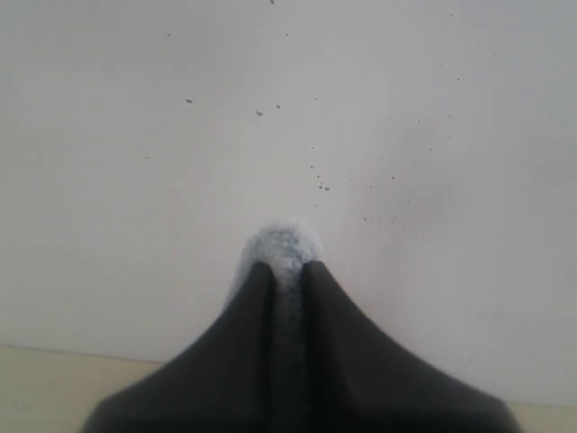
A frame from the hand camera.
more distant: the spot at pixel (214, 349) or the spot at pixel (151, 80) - the spot at pixel (151, 80)
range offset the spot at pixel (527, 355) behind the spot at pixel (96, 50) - 5 inches
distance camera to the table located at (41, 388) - 25 inches
